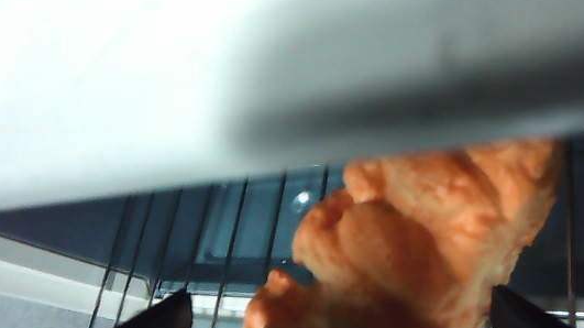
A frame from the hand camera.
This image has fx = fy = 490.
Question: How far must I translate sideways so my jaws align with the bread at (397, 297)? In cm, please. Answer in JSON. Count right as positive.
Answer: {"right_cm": 1.2}

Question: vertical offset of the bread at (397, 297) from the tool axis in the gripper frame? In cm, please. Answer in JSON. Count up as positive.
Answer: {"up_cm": 0.8}

